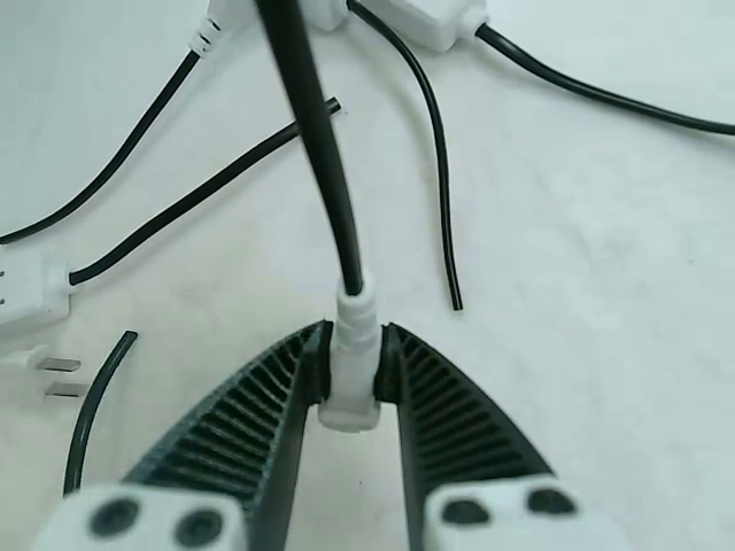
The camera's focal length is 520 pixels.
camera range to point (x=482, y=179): 189 mm
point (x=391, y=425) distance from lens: 177 mm
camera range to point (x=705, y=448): 153 mm
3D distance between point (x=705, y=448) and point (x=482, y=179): 110 mm
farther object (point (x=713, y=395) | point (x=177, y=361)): Point (x=177, y=361)
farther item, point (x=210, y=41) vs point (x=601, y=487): Point (x=210, y=41)
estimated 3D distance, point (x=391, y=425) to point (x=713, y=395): 100 mm
